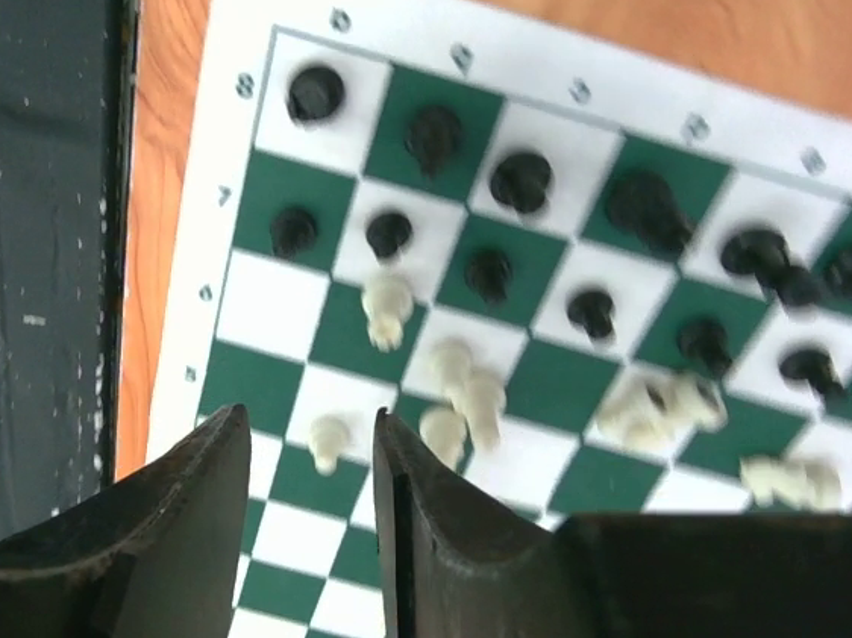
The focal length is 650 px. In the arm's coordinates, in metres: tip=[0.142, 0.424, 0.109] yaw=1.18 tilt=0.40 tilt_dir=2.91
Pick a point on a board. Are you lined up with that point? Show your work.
Board: pixel (758, 161)
Spot straight below the gripper: (338, 274)
Offset right in the picture ≈ 0.130 m
Offset up in the picture ≈ 0.041 m
Picture right, in the arm's axes = (cos(yaw), sin(yaw)) = (cos(1.18), sin(1.18)) = (0.381, 0.925)
Picture up, in the arm's axes = (-sin(yaw), cos(yaw)) = (-0.925, 0.381)
Move = offset right × picture right + offset up × picture up = 0.130 × (0.381, 0.925) + 0.041 × (-0.925, 0.381) = (0.012, 0.136) m
Goal = tip + move = (0.142, 0.424) + (0.012, 0.136) = (0.154, 0.560) m
Length of the move = √(0.012² + 0.136²) = 0.137 m
Lined up (within 0.02 m)? 0.137 ≥ 0.02, so no
